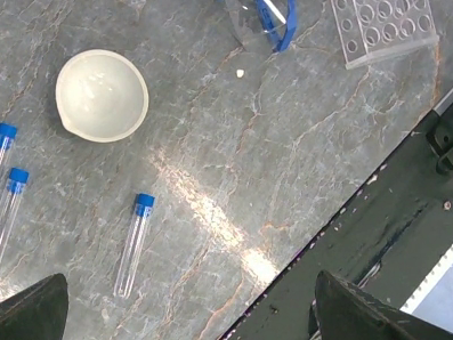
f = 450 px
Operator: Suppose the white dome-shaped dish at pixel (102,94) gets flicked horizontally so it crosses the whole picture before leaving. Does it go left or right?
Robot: right
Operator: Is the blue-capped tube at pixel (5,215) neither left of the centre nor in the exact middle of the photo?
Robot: no
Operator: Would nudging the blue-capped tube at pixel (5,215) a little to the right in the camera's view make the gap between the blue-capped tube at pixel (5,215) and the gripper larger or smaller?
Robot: smaller
